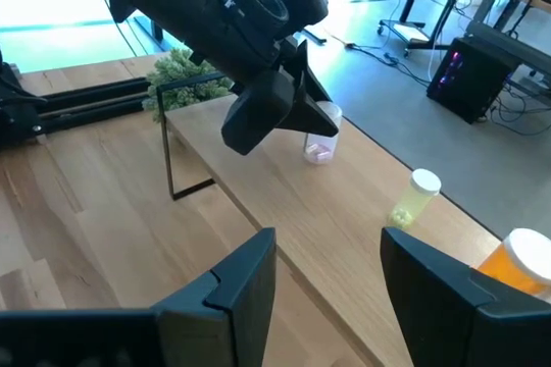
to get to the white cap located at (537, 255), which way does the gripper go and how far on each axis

right 161 millimeters, down 77 millimeters, forward 111 millimeters

